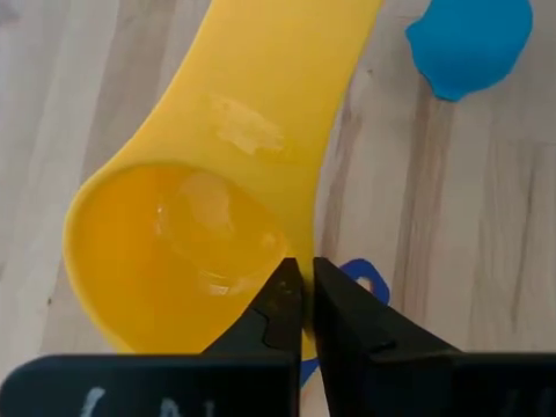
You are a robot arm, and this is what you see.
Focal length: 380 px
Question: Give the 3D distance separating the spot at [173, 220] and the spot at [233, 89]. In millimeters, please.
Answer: 54 mm

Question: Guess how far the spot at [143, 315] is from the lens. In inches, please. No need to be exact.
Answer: 5 in

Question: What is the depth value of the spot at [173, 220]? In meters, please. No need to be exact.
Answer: 0.13 m

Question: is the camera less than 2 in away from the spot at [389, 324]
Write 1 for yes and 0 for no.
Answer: 0

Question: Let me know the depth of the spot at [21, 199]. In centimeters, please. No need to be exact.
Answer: 28 cm

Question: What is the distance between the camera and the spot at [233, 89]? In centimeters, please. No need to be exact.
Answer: 11 cm

